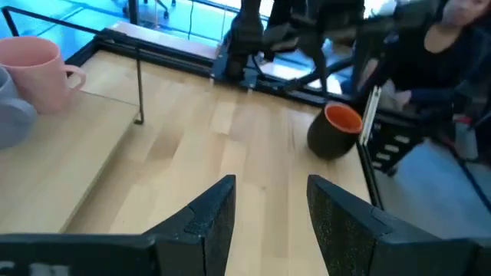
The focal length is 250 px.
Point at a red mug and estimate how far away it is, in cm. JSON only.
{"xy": [335, 130], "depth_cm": 50.9}
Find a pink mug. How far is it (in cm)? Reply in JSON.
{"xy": [37, 70], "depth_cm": 36.8}
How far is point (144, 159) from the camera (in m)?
0.470
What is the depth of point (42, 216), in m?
0.324
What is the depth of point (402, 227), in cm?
6.2
